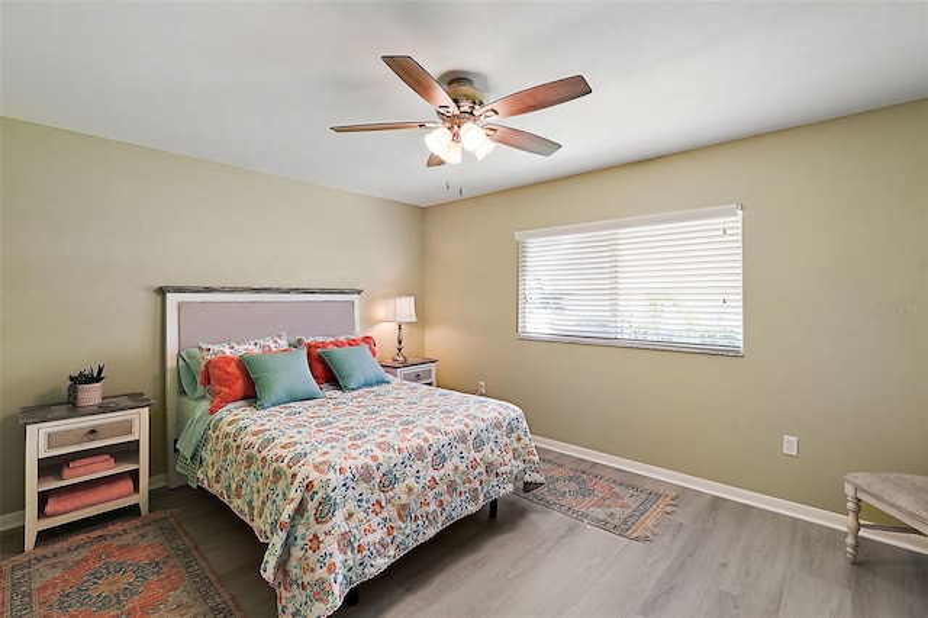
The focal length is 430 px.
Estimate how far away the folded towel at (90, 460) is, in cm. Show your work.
Endpoints: (67, 465), (111, 456)
Physical span ≈ 26.7 cm
Apparent span = √((111 - 67)² + (465 - 456)²) = 45 px
Depth = focal length × physical span / apparent span = 430 × 26.7 / 45 = 255.1 cm
